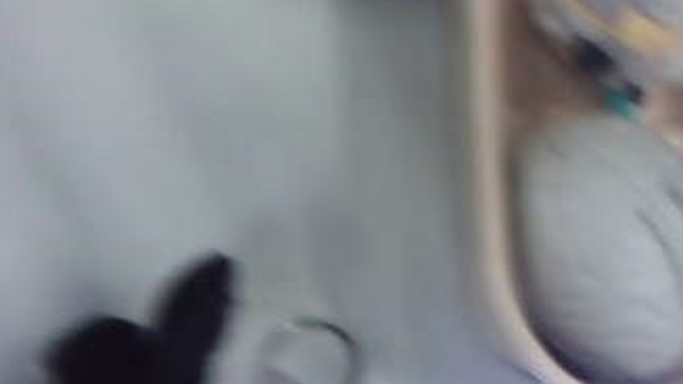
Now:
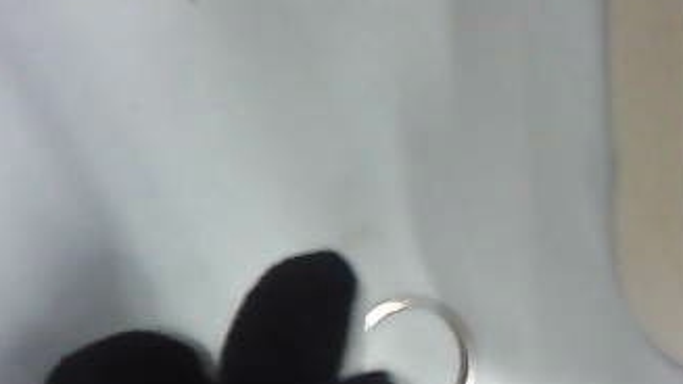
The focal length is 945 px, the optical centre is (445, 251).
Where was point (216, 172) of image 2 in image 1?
[172, 232]
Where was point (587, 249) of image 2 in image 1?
[448, 288]
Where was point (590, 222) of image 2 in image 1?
[449, 268]
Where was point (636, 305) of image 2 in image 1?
[481, 324]
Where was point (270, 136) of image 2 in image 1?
[210, 208]
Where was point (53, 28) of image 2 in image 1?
[65, 140]
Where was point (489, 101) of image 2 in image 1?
[370, 184]
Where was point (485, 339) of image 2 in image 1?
[370, 350]
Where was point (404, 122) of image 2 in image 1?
[306, 198]
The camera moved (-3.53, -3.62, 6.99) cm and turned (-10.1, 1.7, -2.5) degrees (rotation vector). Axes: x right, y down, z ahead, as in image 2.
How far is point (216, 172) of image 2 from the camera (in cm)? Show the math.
Same point in image 1: (172, 232)
Lens distortion: small
Corrected for the turn = (172, 232) rotated by (10.1, -1.7, 2.5) degrees = (140, 49)
Shift in y = 49 − 172 = -123 px
Pixels from centre = 49 − 251 = -202 px
Depth = (focal length × move down − pixels from centre × move ahead) / shift = (945 × (-3.62) − (-202) × 6.99) / (-123) = (-3420.9 − (-1411.98)) / (-123) = -2008.92 / (-123) = 16.3 cm
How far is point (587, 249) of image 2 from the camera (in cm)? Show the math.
Same point in image 1: (448, 288)
Lens distortion: small
Corrected for the turn = (448, 288) rotated by (10.1, -1.7, 2.5) degrees = (422, 120)
Shift in x = 422 − 587 = -165 px
Pixels from centre = 422 − 445 = -23 px
Depth = (focal length × move right − pixels from centre × move ahead) / shift = (945 × (-3.53) − (-23) × 6.99) / (-165) = (-3335.85 − (-160.77)) / (-165) = -3175.08 / (-165) = 19.2 cm
